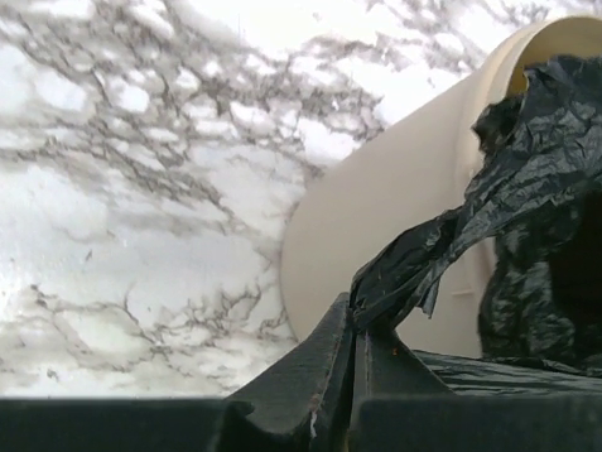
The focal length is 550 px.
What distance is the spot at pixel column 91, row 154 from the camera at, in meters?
0.393 meters
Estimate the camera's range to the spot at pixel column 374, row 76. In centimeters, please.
52.4 centimeters
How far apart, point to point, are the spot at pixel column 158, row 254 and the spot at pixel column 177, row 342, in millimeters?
62 millimeters
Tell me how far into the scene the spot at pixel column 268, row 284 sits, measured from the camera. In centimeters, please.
43.0 centimeters
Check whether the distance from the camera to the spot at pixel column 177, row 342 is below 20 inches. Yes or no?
yes
